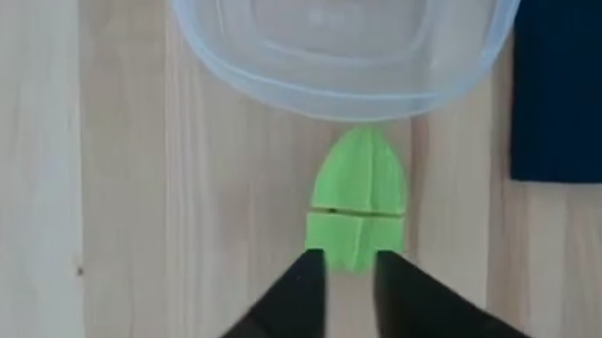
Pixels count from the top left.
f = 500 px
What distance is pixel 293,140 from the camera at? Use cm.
28 cm.
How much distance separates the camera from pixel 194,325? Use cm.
28 cm.
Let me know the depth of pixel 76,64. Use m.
0.27 m.
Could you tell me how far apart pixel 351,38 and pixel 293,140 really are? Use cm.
7 cm.
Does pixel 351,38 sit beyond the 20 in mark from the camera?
Nope.
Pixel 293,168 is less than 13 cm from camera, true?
Nope.
